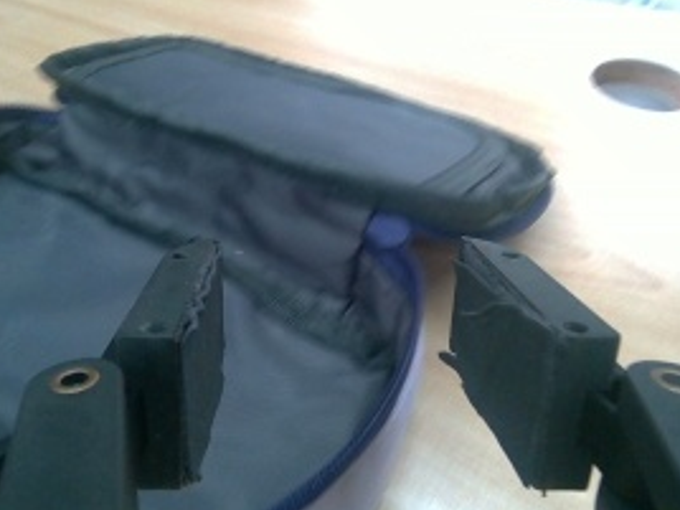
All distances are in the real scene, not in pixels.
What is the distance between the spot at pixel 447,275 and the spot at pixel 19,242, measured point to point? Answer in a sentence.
Going straight from the spot at pixel 447,275 to the spot at pixel 19,242 covers 166 mm.

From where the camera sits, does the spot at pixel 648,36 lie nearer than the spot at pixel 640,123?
no

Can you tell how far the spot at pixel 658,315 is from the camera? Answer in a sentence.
Measured from the camera, the spot at pixel 658,315 is 199 mm away.

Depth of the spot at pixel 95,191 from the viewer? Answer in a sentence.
In this image, the depth of the spot at pixel 95,191 is roughly 223 mm.

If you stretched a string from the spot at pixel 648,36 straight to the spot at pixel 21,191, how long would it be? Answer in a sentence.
The Euclidean distance from the spot at pixel 648,36 to the spot at pixel 21,191 measures 340 mm.

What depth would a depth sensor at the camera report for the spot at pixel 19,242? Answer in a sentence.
From the lens, the spot at pixel 19,242 is about 206 mm away.

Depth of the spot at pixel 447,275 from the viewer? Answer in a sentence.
The camera sees the spot at pixel 447,275 at a depth of 209 mm.

